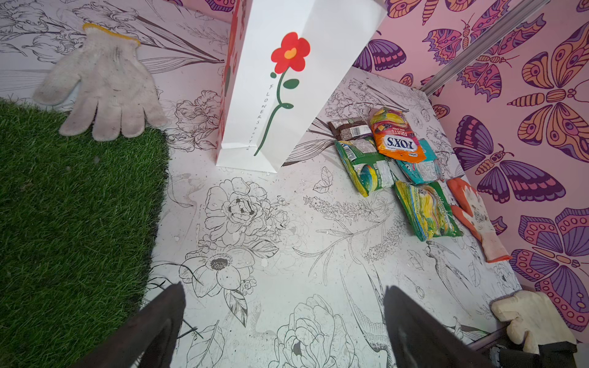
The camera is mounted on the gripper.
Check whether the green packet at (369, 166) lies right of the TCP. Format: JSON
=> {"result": true}
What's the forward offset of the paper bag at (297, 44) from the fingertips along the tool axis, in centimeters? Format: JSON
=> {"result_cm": 16.2}
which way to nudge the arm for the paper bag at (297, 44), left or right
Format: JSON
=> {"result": "right"}
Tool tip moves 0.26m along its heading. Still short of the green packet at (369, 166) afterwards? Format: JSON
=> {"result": true}
